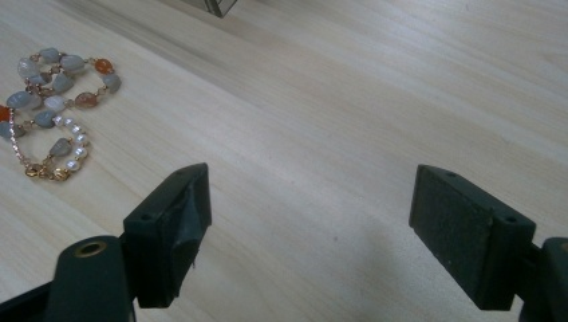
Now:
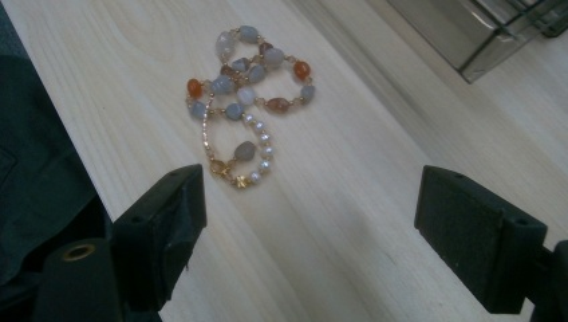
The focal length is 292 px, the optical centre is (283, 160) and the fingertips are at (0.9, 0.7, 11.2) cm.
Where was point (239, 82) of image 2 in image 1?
[44, 94]
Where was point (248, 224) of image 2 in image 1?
[75, 209]
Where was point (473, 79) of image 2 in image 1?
[226, 12]
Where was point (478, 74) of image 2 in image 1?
[229, 7]
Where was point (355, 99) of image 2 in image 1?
[159, 73]
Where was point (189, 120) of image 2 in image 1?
[3, 142]
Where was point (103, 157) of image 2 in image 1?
out of view
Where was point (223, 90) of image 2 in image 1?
[22, 103]
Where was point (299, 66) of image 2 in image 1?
[99, 63]
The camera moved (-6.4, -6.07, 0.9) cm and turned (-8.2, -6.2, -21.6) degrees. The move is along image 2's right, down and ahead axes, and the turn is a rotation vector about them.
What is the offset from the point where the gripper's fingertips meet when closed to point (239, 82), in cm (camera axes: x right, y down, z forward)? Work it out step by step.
Match in image 1: (44, 94)
Lens distortion: small
Without the rotation = (44, 94) rotated by (8.2, 6.2, 21.6) degrees = (126, -22)
Disparity in x = 126 − 239 = -113 px
Pixels from centre = 126 − 283 = -157 px
Depth = (focal length × move right − pixels from centre × move ahead) / disparity = (292 × (-6.4) − (-157) × 0.9) / (-113) = (-1868.8 − (-141.3)) / (-113) = -1727.5 / (-113) = 15.3 cm
Right of the camera = (x − centre x) × depth / focal length = (239 − 283) × 15.3 / 292 = -2.3 cm
Down from the camera = (y − centre y) × depth / focal length = (82 − 160) × 15.3 / 292 = -4.1 cm
From the fingertips = (right, down, depth) − fingertips = (-2.3, -4.1, 15.3) − (0.9, 0.7, 11.2) = (-3.2, -4.8, 4.1) cm
Between the fingers? no
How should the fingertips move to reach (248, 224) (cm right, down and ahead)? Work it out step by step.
Match in image 1: (75, 209)
Lens distortion: small
Without the rotation = (75, 209) rotated by (8.2, 6.2, 21.6) degrees = (122, 97)
Disparity in y = 97 − 224 = -127 px
Pixels from centre = 97 − 160 = -63 px
Depth = (focal length × move down − pixels from centre × move ahead) / disparity = (292 × (-6.07) − (-63) × 0.9) / (-127) = (-1772.44 − (-56.7)) / (-127) = -1715.74 / (-127) = 13.5 cm
Right of the camera = (x − centre x) × depth / focal length = (248 − 283) × 13.5 / 292 = -1.6 cm
Down from the camera = (y − centre y) × depth / focal length = (224 − 160) × 13.5 / 292 = 3.0 cm
From the fingertips = (right, down, depth) − fingertips = (-1.6, 3.0, 13.5) − (0.9, 0.7, 11.2) = (-2.5, 2.3, 2.3) cm
Between the fingers? no
